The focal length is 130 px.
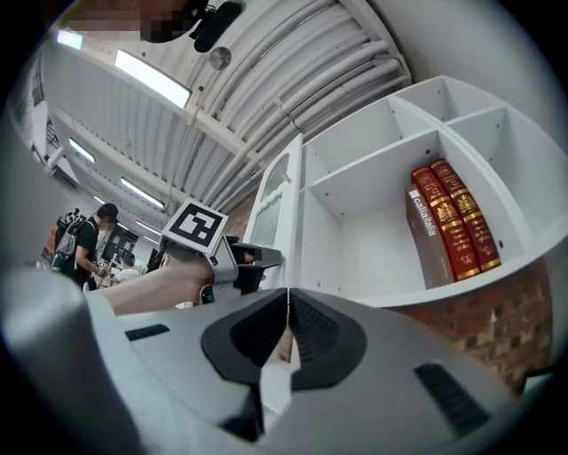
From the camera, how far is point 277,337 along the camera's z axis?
8.7cm

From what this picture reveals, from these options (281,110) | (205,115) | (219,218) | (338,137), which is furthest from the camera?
(205,115)

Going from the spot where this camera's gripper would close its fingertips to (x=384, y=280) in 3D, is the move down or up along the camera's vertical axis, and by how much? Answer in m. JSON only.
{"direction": "down", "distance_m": 0.115}

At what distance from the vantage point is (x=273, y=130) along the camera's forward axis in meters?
1.123

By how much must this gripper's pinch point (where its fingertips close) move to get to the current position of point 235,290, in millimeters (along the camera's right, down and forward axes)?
(-59, 29, 47)

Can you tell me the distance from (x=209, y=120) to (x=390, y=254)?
1.986 meters

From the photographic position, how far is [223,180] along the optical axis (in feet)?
5.318

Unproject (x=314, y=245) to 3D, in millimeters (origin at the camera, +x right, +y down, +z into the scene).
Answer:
(67, 51, 328)

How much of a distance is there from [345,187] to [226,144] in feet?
5.227

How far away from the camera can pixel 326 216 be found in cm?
43.7

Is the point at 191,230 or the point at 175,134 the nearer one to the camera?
the point at 191,230

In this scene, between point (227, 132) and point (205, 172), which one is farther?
point (205, 172)

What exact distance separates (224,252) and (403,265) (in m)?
0.461

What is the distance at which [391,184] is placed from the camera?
33.2cm

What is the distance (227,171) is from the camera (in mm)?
1482

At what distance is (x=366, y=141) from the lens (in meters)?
0.494

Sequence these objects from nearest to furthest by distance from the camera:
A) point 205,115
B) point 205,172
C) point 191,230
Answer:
1. point 191,230
2. point 205,115
3. point 205,172

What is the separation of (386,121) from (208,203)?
249.0 centimetres

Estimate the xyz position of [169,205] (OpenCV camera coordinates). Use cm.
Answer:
(-284.1, -46.6, 261.8)

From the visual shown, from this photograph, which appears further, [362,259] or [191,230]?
[362,259]

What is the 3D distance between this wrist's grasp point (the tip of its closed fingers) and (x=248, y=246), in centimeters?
10.1

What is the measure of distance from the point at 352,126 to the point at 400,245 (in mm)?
498

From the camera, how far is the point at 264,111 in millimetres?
1193

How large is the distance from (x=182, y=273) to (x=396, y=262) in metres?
0.507

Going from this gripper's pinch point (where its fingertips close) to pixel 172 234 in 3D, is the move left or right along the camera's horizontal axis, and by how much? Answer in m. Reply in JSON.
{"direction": "left", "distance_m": 0.122}

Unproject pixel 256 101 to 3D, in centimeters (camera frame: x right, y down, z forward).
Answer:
(-34.1, -132.5, 112.6)

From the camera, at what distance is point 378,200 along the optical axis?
1.296 ft
